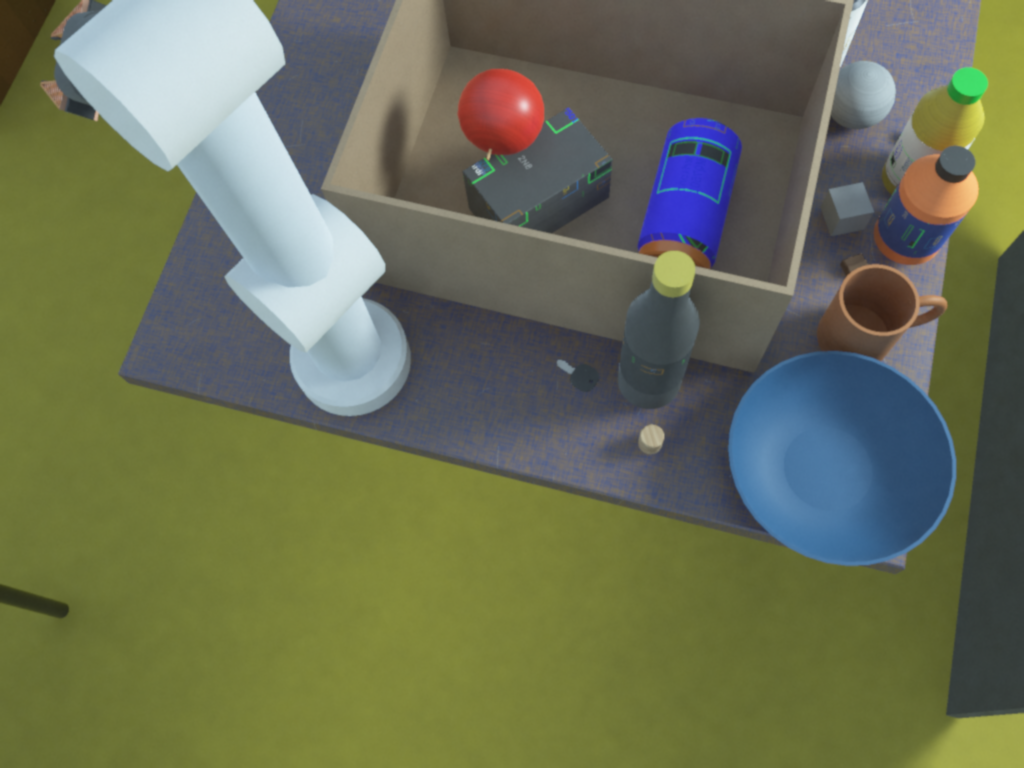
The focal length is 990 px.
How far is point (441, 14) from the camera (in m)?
1.03
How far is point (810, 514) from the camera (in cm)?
88.4
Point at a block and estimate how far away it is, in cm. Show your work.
Position in the image: (847, 209)
Edge pixels: (823, 214), (870, 204)
Span in pixels = sqrt((870 - 823)**2 + (214 - 204)**2) = 48 px
Actual span ~ 4.4 cm
Depth = focal length * actual span / span in pixels = 990 * 4.4 / 48 = 90.8 cm
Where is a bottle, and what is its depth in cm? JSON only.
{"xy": [939, 123], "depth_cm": 88.8}
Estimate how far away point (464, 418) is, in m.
0.94
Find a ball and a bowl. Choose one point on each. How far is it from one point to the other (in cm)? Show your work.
Ball: at (862, 95), depth ~ 97.1 cm
Bowl: at (842, 458), depth ~ 90.1 cm
Difference in the image plane ~ 35.5 cm
Depth difference = 97.1 - 90.1 = 7.0 cm
Distance = sqrt(difference in the image plane**2 + depth difference**2) = sqrt(35.5**2 + 7.0**2) = 36.2 cm
